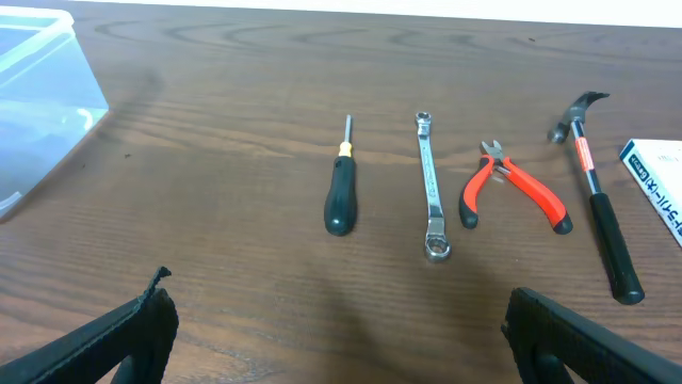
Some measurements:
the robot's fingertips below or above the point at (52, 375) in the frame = above
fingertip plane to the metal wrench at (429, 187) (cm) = 19
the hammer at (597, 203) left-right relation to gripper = right
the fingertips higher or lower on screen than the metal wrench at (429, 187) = lower
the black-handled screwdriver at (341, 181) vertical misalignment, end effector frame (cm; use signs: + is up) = -4
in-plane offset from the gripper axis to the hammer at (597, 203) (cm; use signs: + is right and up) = 20, -5
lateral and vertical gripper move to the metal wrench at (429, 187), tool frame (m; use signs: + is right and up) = 0.08, -0.05
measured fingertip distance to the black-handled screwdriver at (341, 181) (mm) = 189
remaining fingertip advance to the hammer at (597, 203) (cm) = 16
